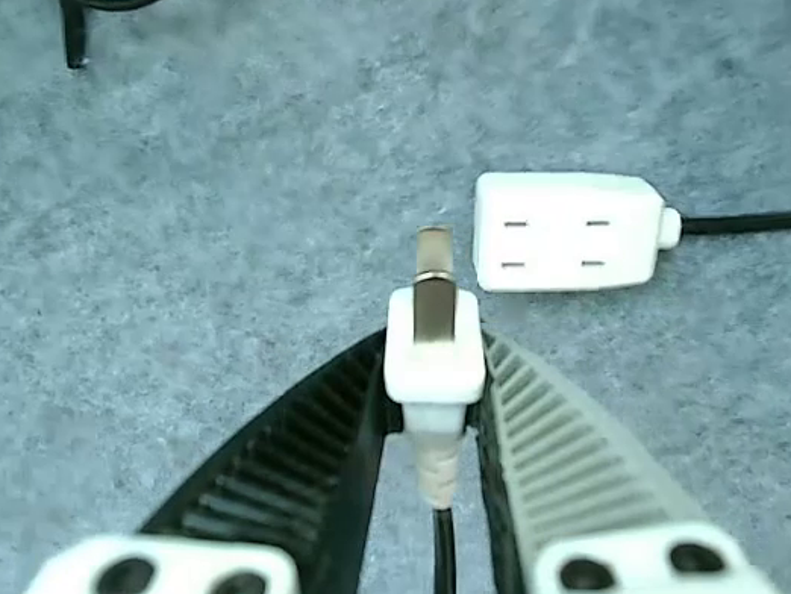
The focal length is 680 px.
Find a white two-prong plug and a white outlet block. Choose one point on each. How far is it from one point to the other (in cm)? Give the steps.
White two-prong plug: at (435, 355), depth ~ 11.7 cm
White outlet block: at (567, 232), depth ~ 17.9 cm
Gap across the image ~ 4.0 cm
Depth gap = 17.9 - 11.7 = 6.2 cm
Distance = sqrt(gap across the image**2 + depth gap**2) = sqrt(4.0**2 + 6.2**2) = 7.4 cm
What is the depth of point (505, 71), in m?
0.18
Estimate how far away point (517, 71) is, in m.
0.18
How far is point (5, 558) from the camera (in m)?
0.26
